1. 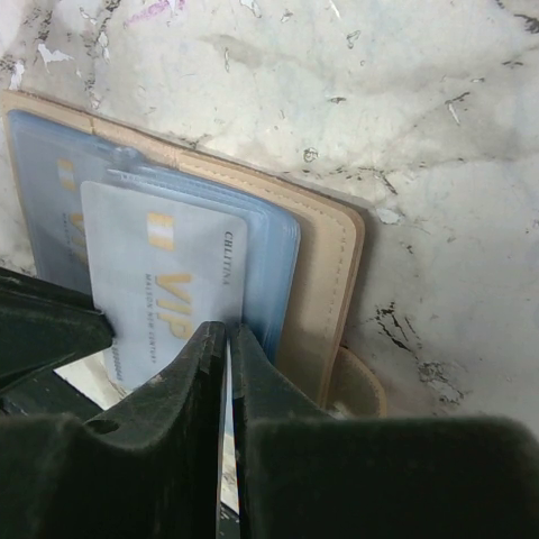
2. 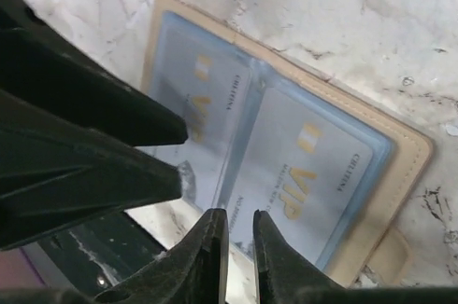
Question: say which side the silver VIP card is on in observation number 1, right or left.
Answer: left

